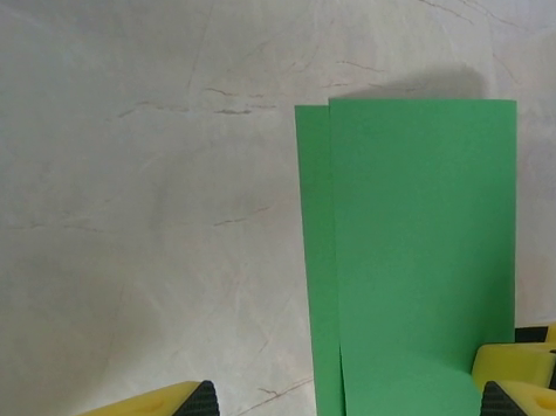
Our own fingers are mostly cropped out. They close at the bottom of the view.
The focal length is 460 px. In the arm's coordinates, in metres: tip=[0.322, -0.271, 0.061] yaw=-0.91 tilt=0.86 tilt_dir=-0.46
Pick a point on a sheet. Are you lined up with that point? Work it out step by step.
Sheet: pixel (421, 278)
Spot straight below the gripper: (233, 352)
Gap right in the image ≈ 0.072 m
Gap up in the image ≈ 0.010 m
Image right, in the arm's axes = (cos(yaw), sin(yaw)) = (cos(-0.91), sin(-0.91)) = (0.614, -0.790)
Image up, in the arm's axes = (-sin(yaw), cos(yaw)) = (0.790, 0.614)
Move = gap right × image right + gap up × image up = 0.072 × (0.614, -0.790) + 0.010 × (0.790, 0.614) = (0.052, -0.051) m
New position = tip + move = (0.322, -0.271) + (0.052, -0.051) = (0.374, -0.322) m
Distance to move = √(0.052² + (-0.051)²) = 0.073 m
Lined up (within 0.02 m)? 0.073 ≥ 0.02, so no
